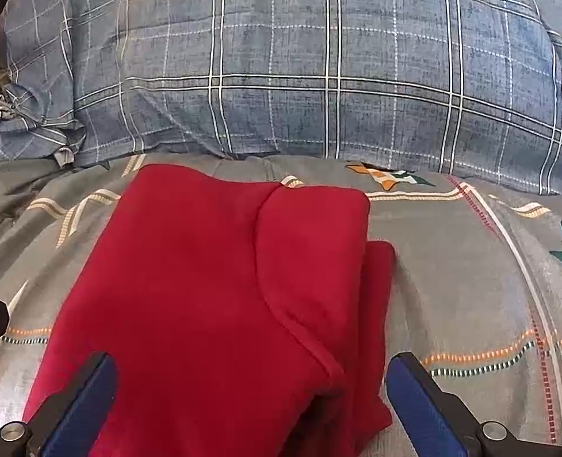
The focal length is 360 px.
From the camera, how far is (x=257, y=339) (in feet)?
0.485

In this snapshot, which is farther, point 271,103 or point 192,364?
point 271,103

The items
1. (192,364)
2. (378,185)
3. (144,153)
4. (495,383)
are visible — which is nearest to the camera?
(192,364)

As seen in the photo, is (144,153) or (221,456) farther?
(144,153)

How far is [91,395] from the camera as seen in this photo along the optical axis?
0.080m

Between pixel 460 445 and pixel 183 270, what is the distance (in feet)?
0.527

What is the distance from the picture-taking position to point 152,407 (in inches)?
4.84

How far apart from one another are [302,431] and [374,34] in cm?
43.4

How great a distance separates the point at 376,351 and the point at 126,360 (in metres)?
0.136

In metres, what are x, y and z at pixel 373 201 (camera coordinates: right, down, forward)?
(0.096, -0.028, 0.357)

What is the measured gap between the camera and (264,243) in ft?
0.706

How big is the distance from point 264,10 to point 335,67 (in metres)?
0.120

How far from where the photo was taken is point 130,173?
1.390 ft

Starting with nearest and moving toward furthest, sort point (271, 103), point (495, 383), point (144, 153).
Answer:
point (495, 383) < point (271, 103) < point (144, 153)

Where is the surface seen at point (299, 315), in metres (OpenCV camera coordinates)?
(0.009, 0.041, 0.162)

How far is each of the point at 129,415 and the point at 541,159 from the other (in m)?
0.523

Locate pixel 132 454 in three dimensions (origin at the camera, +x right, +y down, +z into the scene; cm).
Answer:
(-5.7, 8.8, 10.8)

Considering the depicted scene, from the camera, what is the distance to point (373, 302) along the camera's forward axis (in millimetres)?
217

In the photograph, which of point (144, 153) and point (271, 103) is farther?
point (144, 153)

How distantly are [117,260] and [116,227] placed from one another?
0.126 feet

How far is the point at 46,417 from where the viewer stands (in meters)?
0.063

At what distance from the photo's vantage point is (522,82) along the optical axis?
1.153 feet

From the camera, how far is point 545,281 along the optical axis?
0.233m
